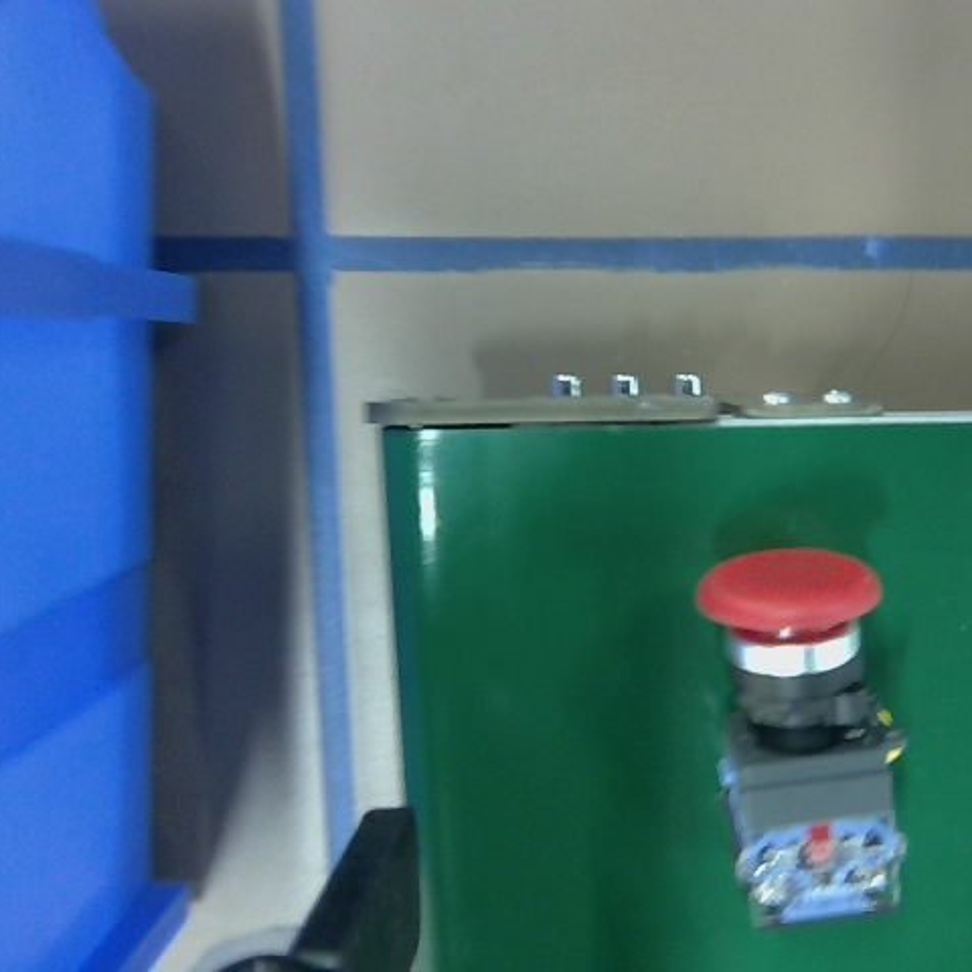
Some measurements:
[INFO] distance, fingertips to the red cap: 6.5 cm.
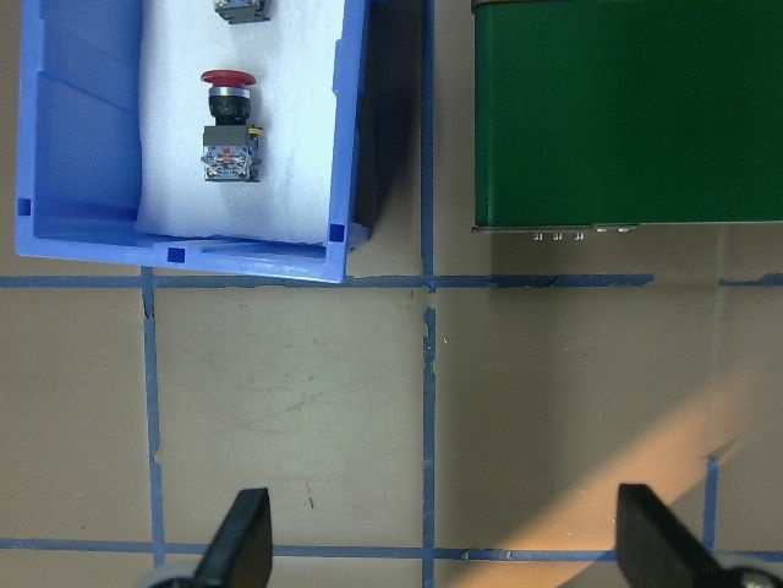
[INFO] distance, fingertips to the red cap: 35.1 cm.
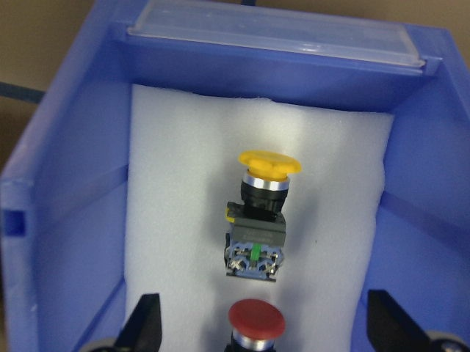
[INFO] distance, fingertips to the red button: 7.3 cm.
